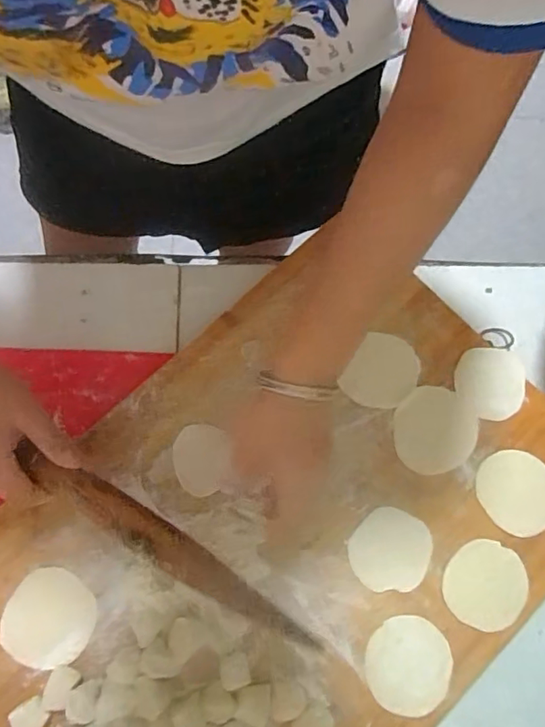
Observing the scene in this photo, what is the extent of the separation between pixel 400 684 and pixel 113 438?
31.0 cm

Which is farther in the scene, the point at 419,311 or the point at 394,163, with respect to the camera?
the point at 419,311

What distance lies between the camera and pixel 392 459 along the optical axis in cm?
47.0

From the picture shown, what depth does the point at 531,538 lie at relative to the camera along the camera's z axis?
449 millimetres

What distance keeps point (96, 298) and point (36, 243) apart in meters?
1.022

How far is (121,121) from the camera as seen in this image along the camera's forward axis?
0.446 meters

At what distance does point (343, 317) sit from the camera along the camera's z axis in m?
0.370

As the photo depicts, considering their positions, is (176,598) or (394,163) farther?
(176,598)

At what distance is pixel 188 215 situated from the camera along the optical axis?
633mm

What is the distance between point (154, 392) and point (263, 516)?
146 millimetres

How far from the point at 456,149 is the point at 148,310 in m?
0.334

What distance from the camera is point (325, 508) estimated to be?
0.457m

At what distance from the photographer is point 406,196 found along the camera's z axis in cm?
34.1

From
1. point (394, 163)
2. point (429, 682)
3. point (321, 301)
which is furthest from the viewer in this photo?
point (429, 682)

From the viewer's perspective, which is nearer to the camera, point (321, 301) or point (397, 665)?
point (321, 301)

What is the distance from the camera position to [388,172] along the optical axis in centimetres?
34.4

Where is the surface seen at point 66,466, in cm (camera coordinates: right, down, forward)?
(-15.4, 7.7, 39.1)

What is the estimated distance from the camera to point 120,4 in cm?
26.7

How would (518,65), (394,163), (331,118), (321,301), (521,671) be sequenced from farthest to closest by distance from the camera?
(331,118) > (521,671) > (321,301) > (394,163) > (518,65)

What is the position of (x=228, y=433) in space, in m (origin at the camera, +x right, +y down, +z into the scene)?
(-0.039, 0.061, 0.461)

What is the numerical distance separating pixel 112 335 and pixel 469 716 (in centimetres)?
47.6

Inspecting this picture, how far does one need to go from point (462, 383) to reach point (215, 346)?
0.229 meters

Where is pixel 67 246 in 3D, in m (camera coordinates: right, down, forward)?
(-0.281, -0.160, 0.718)
